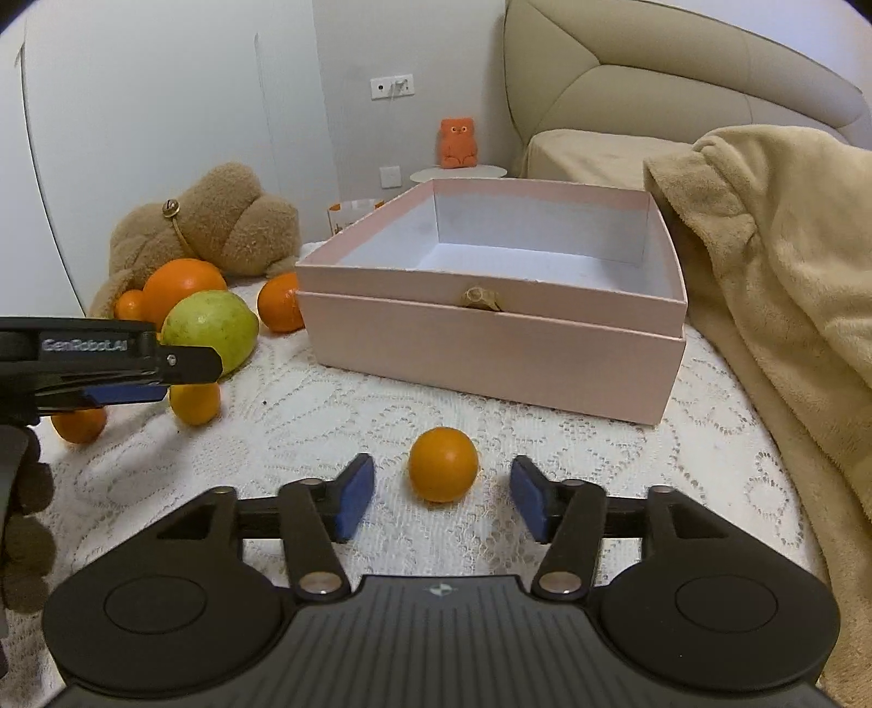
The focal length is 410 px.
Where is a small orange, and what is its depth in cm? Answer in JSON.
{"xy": [443, 471], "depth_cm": 13.5}
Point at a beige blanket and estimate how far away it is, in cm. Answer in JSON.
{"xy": [774, 284], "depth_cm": 17.9}
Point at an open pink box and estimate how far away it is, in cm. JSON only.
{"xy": [491, 338], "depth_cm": 18.6}
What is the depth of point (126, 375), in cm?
12.6
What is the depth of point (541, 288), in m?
0.165
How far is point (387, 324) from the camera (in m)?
0.205
